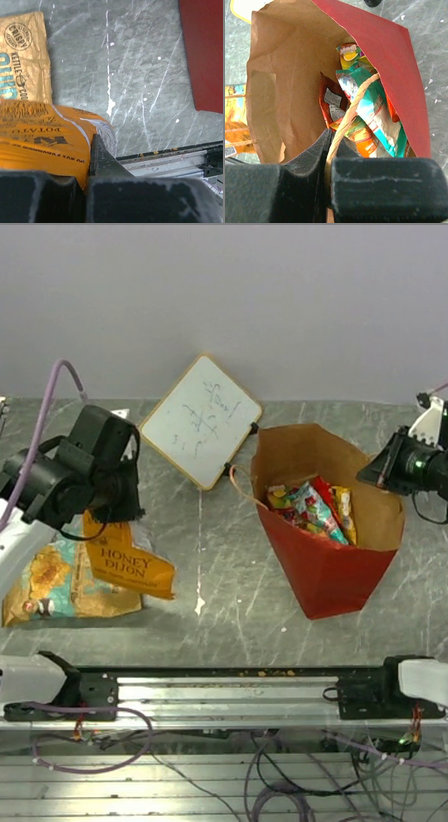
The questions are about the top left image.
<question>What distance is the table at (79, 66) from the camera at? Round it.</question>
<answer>0.40 m, roughly.</answer>
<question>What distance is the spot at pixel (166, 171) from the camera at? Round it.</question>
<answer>0.53 m, roughly.</answer>
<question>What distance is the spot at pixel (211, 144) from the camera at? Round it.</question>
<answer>0.55 m, roughly.</answer>
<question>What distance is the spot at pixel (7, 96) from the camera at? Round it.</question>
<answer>0.36 m, roughly.</answer>
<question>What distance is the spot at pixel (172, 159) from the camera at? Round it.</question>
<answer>0.52 m, roughly.</answer>
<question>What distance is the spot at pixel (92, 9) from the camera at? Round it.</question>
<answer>0.38 m, roughly.</answer>
